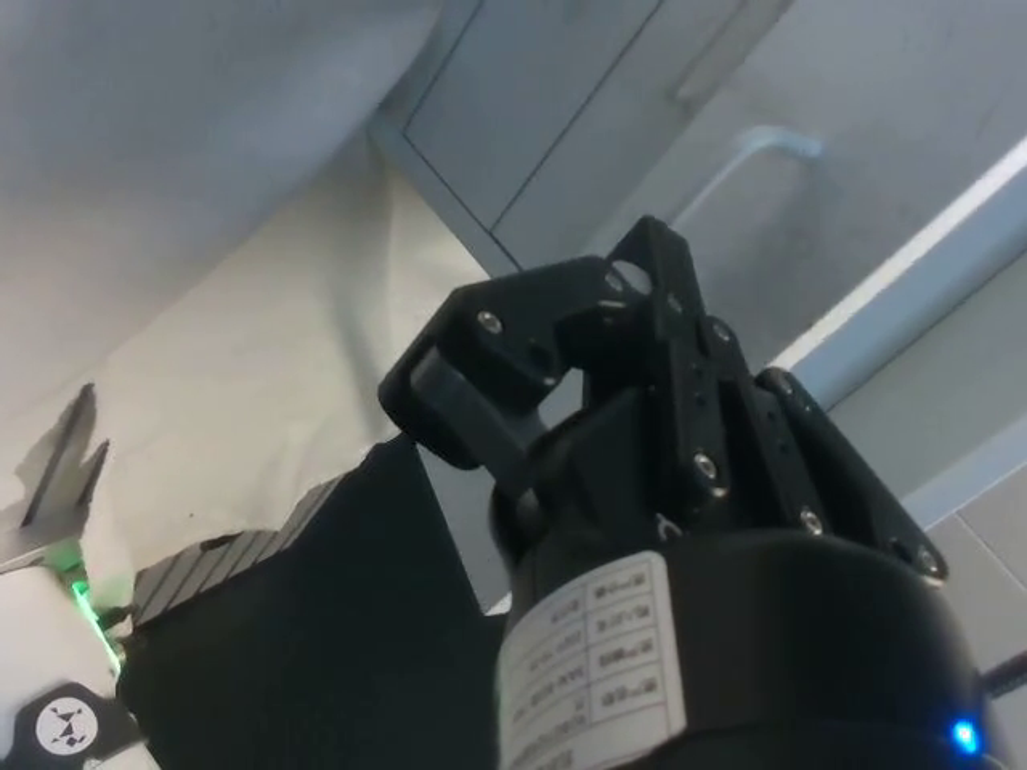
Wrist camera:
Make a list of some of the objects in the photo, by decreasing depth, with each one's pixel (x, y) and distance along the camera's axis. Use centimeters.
1. black mat: [366, 642], 115.9 cm
2. gray metal cabinet: [519, 72], 48.0 cm

